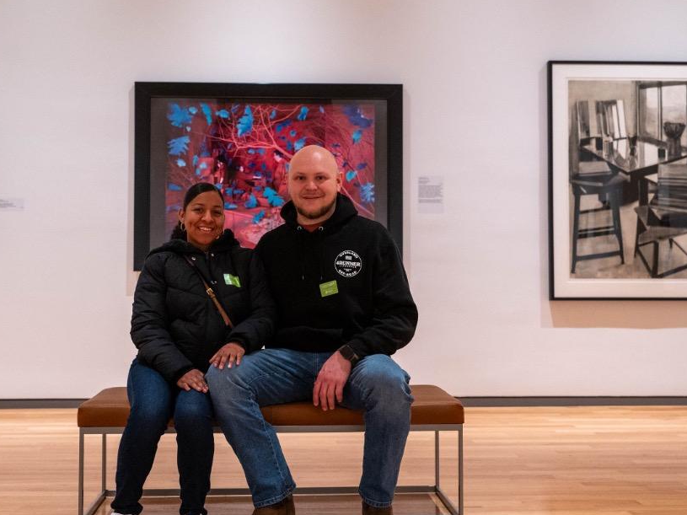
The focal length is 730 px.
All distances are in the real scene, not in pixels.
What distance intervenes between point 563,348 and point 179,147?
9.69ft

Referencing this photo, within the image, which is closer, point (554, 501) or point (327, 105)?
point (554, 501)

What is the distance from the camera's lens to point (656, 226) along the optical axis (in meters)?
5.11

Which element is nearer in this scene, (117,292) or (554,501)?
(554,501)

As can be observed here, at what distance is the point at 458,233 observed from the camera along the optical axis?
5.09 metres

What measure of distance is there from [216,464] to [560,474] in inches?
62.6

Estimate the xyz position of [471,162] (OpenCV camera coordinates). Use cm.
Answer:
(88, -66, 510)

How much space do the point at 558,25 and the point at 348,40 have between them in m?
1.47

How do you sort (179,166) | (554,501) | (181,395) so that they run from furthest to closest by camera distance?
(179,166) → (554,501) → (181,395)

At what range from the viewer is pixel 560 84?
16.7ft

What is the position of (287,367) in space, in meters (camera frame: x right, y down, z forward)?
(-0.20, 0.39, 2.61)

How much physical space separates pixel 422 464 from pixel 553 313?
2.01 meters

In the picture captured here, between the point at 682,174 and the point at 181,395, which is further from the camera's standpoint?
the point at 682,174

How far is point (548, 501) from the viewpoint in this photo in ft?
9.61

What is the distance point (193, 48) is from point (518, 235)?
2.58 m

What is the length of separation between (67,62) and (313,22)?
1700 mm

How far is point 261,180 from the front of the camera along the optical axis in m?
4.90

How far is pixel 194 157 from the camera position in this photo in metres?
4.87

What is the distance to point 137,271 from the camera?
4.89 metres

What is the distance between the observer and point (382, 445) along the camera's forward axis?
2.42 metres

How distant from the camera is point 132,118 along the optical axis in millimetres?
4909

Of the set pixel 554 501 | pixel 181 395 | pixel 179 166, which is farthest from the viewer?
pixel 179 166

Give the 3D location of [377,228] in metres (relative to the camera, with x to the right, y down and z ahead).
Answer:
(0.13, -0.11, 2.78)
